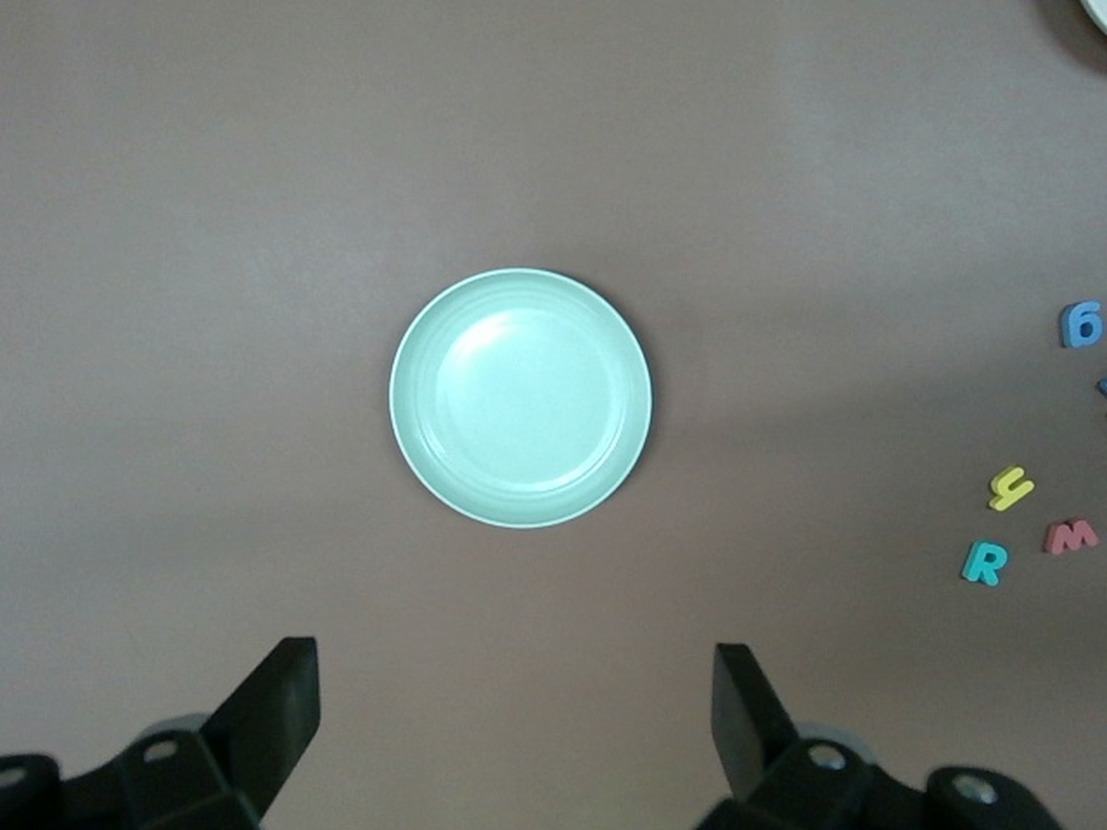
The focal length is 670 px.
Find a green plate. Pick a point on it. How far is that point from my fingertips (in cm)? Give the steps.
Where the fingertips would meet: pixel (516, 675), depth ≈ 16.4 cm
Green plate: pixel (521, 398), depth ≈ 53.1 cm
Forward = object depth - fingertip depth = 53.1 - 16.4 = 36.7 cm
Right of the fingertips ≈ -1.9 cm
Down from the fingertips ≈ -8.1 cm
Total distance = √(forward² + right² + down²) = √(36.7² + (-1.9)² + (-8.1)²) = 37.6 cm
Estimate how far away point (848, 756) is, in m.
0.104
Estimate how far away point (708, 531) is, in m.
0.552
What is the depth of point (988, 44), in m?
0.474
